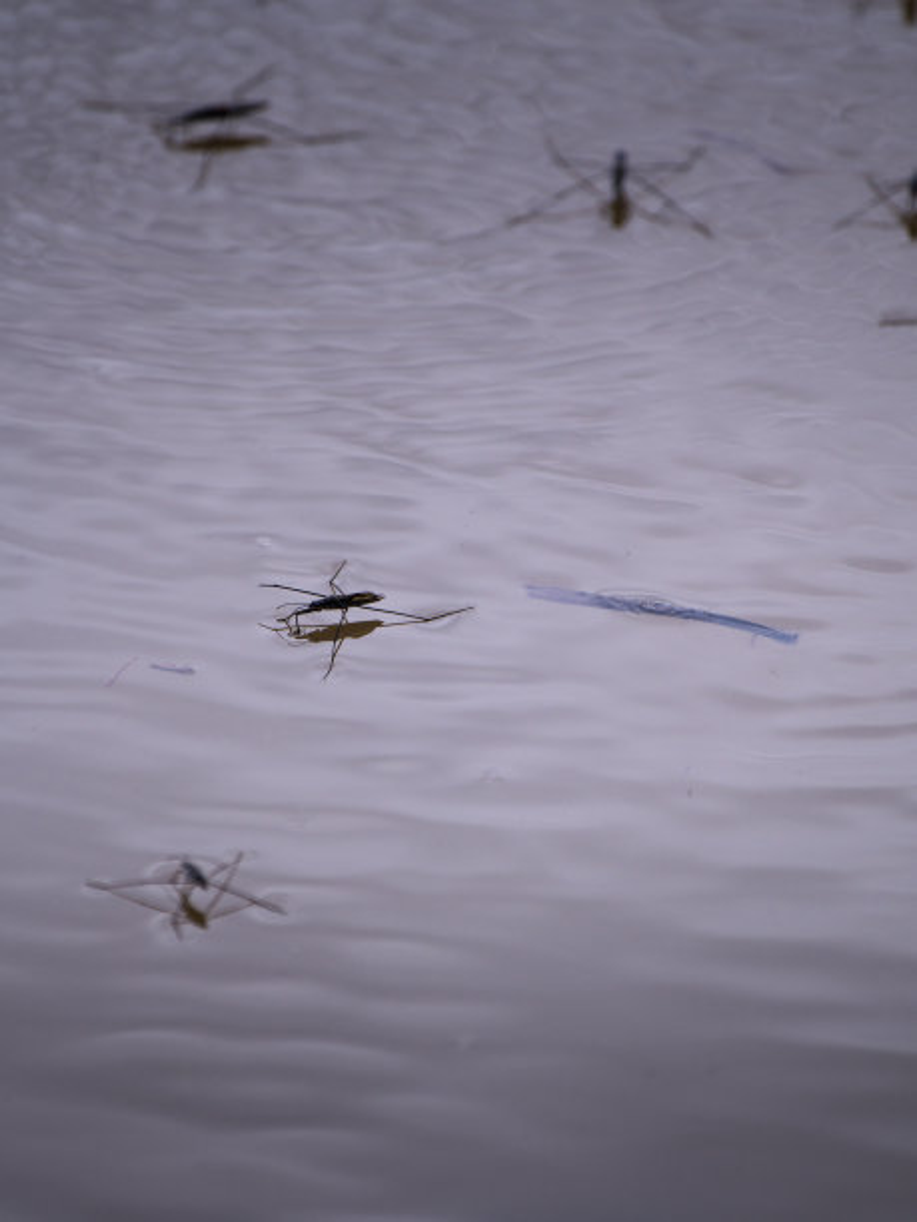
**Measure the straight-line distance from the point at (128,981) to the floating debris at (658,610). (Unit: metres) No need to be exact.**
Roughly 0.07 m.

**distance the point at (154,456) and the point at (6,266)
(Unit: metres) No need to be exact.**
Roughly 0.08 m.

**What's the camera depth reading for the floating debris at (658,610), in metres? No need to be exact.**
Roughly 0.20 m.

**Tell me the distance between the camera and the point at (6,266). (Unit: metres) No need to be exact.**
Roughly 0.29 m.

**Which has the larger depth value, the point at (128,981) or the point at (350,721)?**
The point at (350,721).

